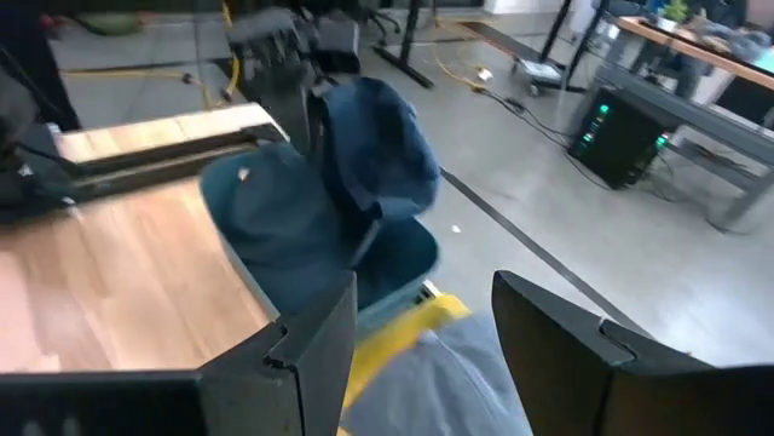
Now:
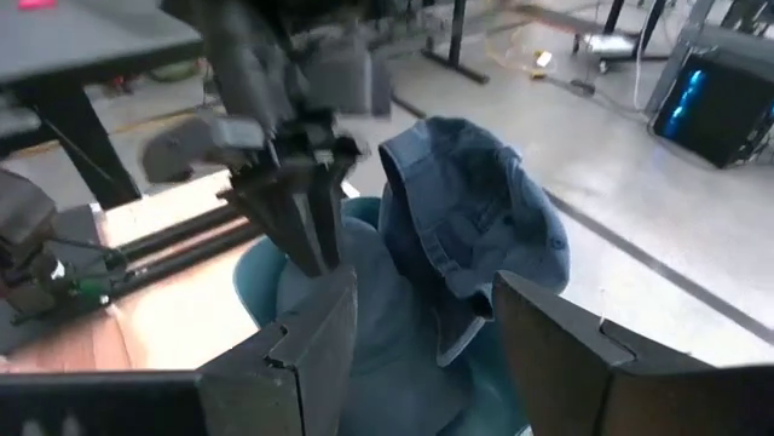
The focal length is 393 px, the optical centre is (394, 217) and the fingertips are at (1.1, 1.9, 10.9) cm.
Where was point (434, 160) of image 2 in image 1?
[356, 106]
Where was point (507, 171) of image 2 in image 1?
[403, 121]
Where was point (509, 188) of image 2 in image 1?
[404, 134]
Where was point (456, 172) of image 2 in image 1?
[371, 119]
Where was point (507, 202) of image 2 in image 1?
[401, 144]
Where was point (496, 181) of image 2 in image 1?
[397, 128]
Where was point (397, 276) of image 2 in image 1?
[325, 199]
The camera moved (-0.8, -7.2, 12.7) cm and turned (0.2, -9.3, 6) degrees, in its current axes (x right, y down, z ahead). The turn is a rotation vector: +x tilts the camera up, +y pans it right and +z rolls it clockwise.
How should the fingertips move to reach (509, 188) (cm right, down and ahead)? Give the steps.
Match in image 1: (404, 134)
Lens distortion: small
Without the rotation = (404, 134) rotated by (-0.2, 9.3, -6) degrees = (460, 130)
Disparity in y = 130 - 188 = -58 px
Pixels from centre = 130 - 217 = -87 px
Depth = (focal length · move down - pixels from centre · move ahead) / disparity = (393 · (-7.2) - (-87) · 12.7) / (-58) = (-2829.6 - (-1104.9)) / (-58) = -1724.7 / (-58) = 29.7 cm
Right of the camera = (x - centre x) · depth / focal length = (509 - 394) · 29.7 / 393 = 8.7 cm
Down from the camera = (y - centre y) · depth / focal length = (188 - 217) · 29.7 / 393 = -2.2 cm
Offset = (right, down, depth) - fingertips = (8.7, -2.2, 29.7) - (1.1, 1.9, 10.9) = (7.6, -4.1, 18.8) cm
Between the fingers? no
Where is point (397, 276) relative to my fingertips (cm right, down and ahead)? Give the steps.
Match in image 1: (325, 199)
Lens distortion: small
Without the rotation = (325, 199) rotated by (-0.2, 9.3, -6) degrees = (388, 205)
Disparity in y = 205 - 276 = -71 px
Pixels from centre = 205 - 217 = -12 px
Depth = (focal length · move down - pixels from centre · move ahead) / disparity = (393 · (-7.2) - (-12) · 12.7) / (-71) = (-2829.6 - (-152.4)) / (-71) = -2677.2 / (-71) = 37.7 cm
Right of the camera = (x - centre x) · depth / focal length = (397 - 394) · 37.7 / 393 = 0.3 cm
Down from the camera = (y - centre y) · depth / focal length = (276 - 217) · 37.7 / 393 = 5.7 cm
Offset = (right, down, depth) - fingertips = (0.3, 5.7, 37.7) - (1.1, 1.9, 10.9) = (-0.8, 3.8, 26.8) cm
Between the fingers? no
